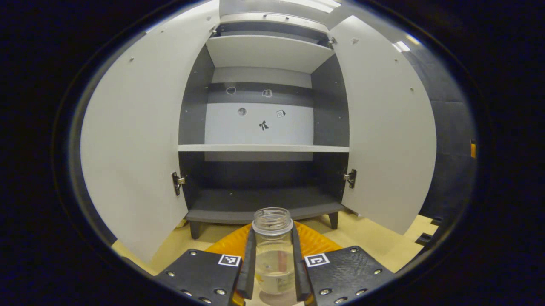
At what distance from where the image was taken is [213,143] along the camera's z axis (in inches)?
22.22

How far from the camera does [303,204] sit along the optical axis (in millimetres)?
418

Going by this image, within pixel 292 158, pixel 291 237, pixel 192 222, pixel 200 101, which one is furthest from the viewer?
pixel 292 158

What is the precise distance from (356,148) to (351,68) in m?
0.305

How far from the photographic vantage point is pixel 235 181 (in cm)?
57.3

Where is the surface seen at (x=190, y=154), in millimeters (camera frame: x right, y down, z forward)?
(-262, -4, 382)

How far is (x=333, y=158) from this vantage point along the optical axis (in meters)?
0.460

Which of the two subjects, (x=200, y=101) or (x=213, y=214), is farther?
(x=200, y=101)

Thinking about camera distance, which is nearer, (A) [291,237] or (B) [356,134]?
(A) [291,237]

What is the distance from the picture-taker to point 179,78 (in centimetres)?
22.9

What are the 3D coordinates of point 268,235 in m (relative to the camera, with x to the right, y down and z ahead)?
(-0.003, 0.077, 0.096)

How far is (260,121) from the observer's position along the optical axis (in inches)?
23.71

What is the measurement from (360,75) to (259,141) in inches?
19.83

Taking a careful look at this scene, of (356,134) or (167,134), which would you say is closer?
(167,134)

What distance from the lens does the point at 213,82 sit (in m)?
0.527

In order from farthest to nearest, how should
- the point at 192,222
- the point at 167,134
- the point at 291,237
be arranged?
1. the point at 192,222
2. the point at 167,134
3. the point at 291,237

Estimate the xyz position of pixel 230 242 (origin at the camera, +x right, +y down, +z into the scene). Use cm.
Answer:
(-3.6, 8.6, 9.0)

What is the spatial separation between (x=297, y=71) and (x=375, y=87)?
504 millimetres

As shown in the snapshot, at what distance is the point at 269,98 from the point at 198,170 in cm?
47.5

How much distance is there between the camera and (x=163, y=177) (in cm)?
21.9

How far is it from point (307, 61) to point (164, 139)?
66.5cm

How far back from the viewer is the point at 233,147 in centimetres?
29.8

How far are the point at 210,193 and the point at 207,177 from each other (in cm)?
10.4
